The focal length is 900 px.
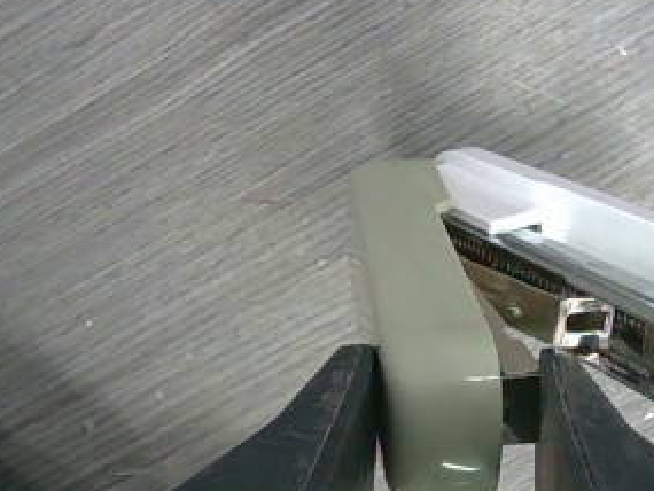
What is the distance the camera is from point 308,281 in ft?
0.885

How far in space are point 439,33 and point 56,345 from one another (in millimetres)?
147

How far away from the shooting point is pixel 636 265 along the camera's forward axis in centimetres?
17.1

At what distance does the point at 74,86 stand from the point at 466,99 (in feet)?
0.356

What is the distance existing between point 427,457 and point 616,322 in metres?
0.048

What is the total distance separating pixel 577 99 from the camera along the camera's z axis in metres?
0.247

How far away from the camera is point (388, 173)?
7.97 inches

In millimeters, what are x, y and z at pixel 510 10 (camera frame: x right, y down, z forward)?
(50, -64, 242)

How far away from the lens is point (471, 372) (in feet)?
0.411

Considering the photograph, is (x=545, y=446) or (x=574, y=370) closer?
(x=545, y=446)

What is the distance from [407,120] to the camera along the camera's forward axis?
25.4cm

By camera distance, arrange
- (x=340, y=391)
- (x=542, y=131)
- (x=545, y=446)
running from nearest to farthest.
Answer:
(x=545, y=446)
(x=340, y=391)
(x=542, y=131)

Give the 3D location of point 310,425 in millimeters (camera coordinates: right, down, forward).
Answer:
(-2, 21, 106)

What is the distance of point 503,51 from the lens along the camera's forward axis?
0.245 metres

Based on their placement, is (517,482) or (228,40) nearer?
(228,40)

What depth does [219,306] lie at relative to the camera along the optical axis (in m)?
0.275

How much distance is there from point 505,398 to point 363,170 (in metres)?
0.088

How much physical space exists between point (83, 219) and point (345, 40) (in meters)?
0.092

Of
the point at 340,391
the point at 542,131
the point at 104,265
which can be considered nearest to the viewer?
the point at 340,391

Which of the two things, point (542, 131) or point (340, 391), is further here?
point (542, 131)

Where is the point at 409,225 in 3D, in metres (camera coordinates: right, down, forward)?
(0.016, -0.004, 0.172)

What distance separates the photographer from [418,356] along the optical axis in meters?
0.128

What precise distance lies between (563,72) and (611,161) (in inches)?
1.16
